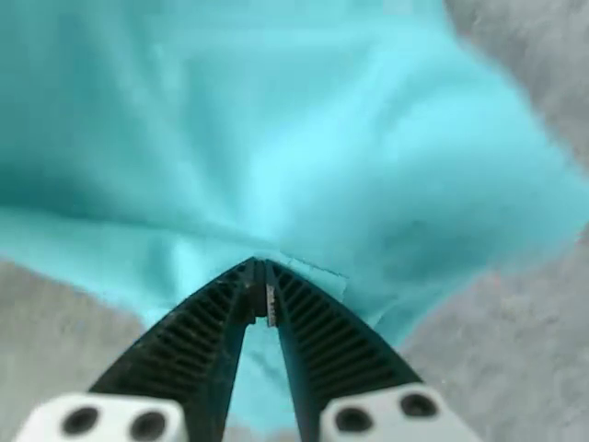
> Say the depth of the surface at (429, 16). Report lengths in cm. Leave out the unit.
12.0
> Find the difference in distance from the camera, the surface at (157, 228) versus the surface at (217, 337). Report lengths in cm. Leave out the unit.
5.2
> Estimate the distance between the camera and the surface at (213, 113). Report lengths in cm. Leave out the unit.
12.9
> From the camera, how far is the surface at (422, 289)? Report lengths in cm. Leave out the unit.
15.8
